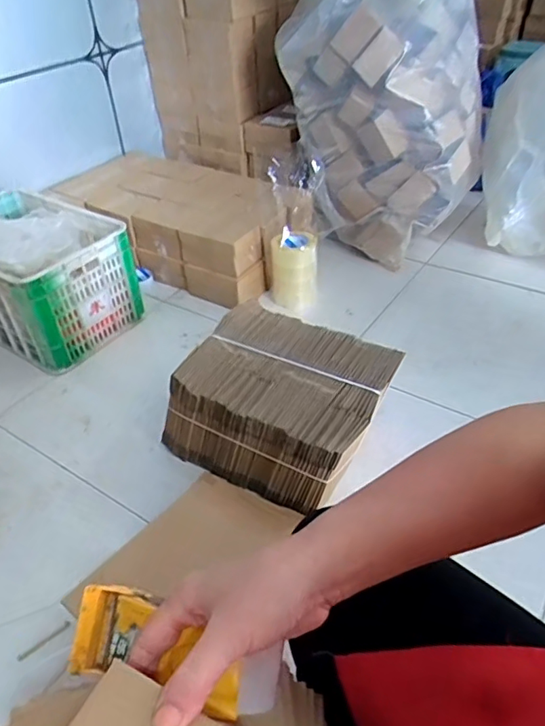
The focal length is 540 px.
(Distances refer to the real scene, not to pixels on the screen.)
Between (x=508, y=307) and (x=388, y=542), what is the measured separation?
1.381m

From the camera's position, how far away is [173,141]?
2.101 m

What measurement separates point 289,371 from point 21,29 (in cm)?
139.9

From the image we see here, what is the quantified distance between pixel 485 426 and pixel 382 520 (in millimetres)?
108

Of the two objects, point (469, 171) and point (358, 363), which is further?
point (469, 171)

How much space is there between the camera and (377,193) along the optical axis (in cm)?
164.6

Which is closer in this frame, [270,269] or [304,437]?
[304,437]

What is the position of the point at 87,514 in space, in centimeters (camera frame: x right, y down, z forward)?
(-37.4, 30.5, 109.5)

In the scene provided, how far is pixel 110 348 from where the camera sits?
4.926 ft

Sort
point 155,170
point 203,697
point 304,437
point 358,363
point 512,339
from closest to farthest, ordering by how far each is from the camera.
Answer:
point 203,697, point 304,437, point 358,363, point 512,339, point 155,170

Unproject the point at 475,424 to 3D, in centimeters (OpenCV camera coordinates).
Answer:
(14.8, 4.5, 39.6)

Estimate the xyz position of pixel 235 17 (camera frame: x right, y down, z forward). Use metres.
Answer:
(-0.118, -1.107, 1.737)

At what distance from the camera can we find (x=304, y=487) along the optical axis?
3.266 feet

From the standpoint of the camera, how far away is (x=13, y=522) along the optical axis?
108.8 centimetres

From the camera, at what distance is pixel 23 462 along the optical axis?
118.5 cm

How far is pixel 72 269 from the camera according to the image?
133.3 cm

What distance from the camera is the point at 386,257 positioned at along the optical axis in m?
1.746

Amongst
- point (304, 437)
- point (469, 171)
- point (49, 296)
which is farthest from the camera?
point (469, 171)

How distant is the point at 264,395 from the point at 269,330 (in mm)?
176

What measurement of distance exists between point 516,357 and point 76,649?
4.192 ft

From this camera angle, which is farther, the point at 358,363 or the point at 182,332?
the point at 182,332

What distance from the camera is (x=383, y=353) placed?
3.458ft

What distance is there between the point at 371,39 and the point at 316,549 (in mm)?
1548
